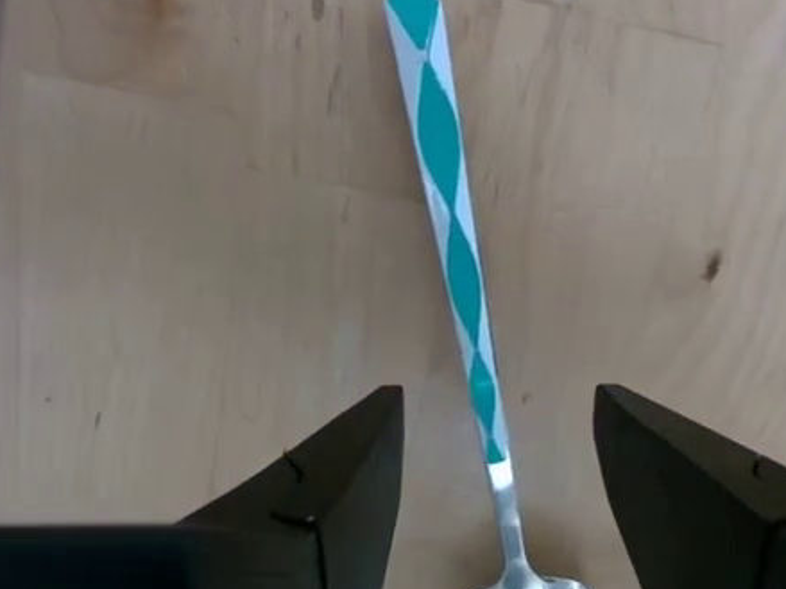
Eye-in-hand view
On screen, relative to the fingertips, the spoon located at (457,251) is higher.
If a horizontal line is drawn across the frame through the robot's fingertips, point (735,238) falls above it.
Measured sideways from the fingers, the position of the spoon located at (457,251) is 0.3 inches left.
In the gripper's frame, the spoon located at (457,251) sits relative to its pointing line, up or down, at 1.0 inches up.
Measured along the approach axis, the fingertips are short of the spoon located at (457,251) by 0.7 inches.
